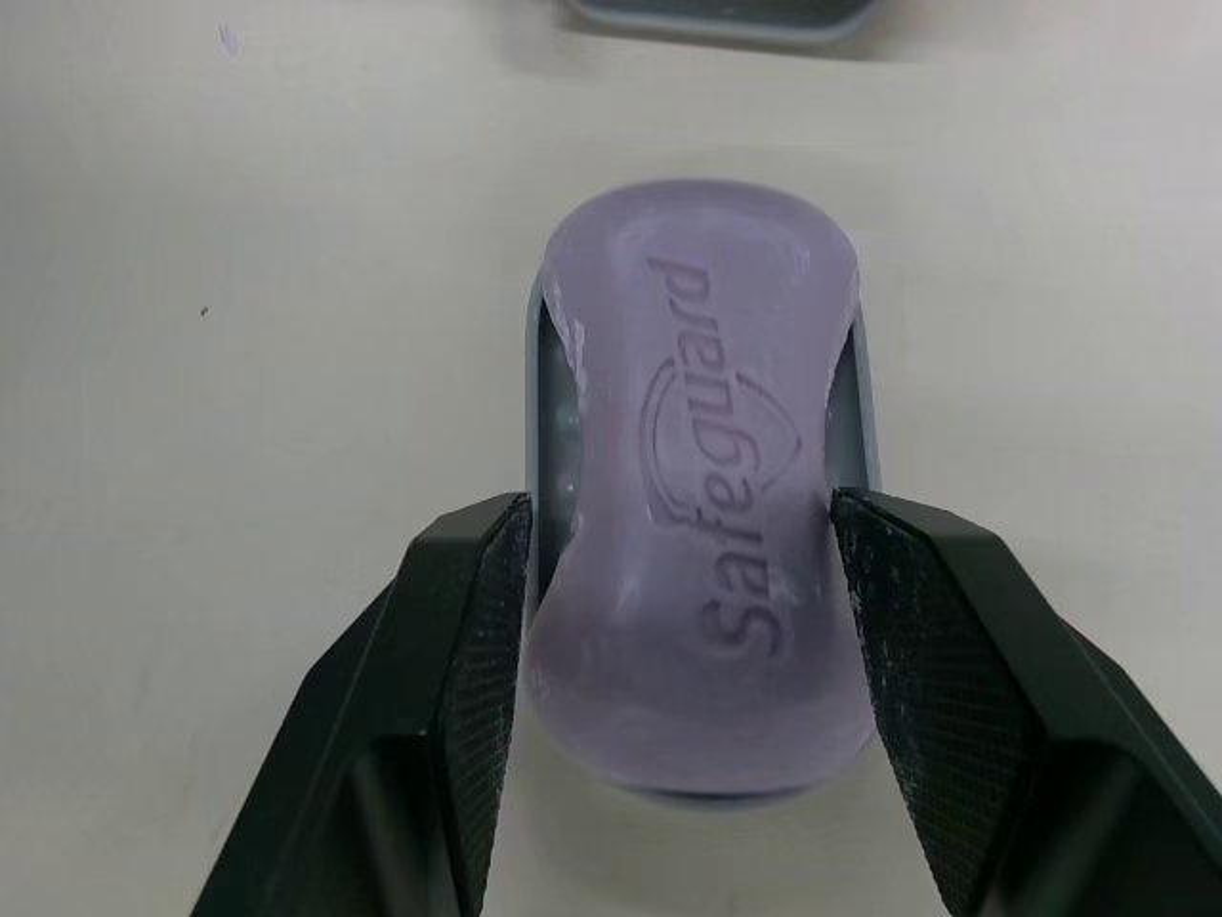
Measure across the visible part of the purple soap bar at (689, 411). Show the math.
True size ≈ 8.4 cm
Edge pixels: (682, 181), (702, 792)
Size in the image = √((702 - 682)² + (792 - 181)²) = 611 px
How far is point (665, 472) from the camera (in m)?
0.10
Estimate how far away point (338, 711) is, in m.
0.06
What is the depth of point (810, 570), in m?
0.10
